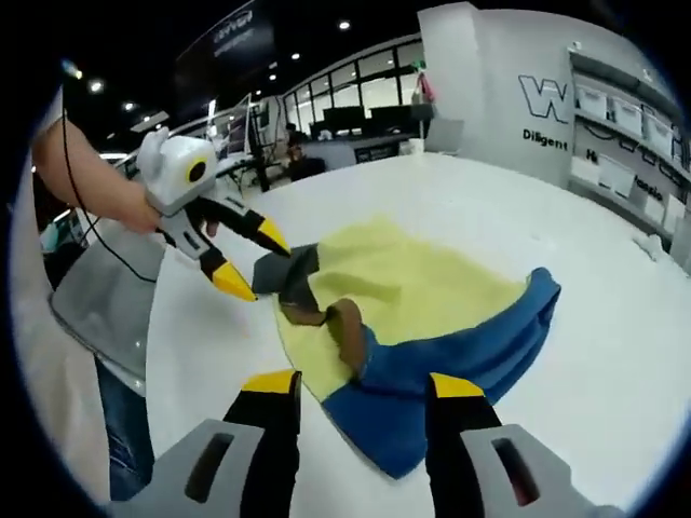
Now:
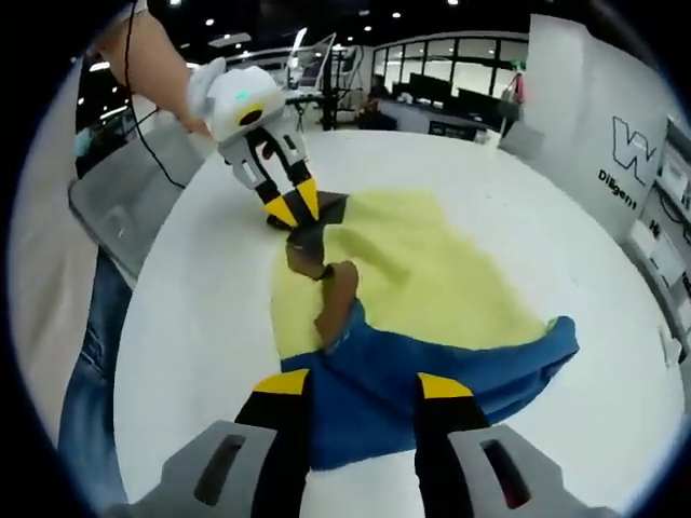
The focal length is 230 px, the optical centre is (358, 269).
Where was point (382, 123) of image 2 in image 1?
[311, 167]
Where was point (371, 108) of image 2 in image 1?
[297, 155]
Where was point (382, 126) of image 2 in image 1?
[312, 171]
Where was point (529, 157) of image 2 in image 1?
[455, 147]
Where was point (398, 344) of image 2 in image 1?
[414, 348]
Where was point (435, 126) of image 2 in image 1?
[360, 153]
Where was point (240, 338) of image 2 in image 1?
hidden
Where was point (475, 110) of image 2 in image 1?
[392, 124]
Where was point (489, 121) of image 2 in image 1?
[407, 129]
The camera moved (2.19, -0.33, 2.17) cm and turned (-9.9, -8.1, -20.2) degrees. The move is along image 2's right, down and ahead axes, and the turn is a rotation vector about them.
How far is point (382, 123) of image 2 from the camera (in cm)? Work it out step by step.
Match in image 1: (311, 167)
Lens distortion: too large to triangulate
Depth by eye ≈ 231.3 cm
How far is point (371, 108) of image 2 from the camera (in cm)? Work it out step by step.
Match in image 1: (297, 155)
Lens distortion: too large to triangulate
Depth by eye ≈ 251.6 cm
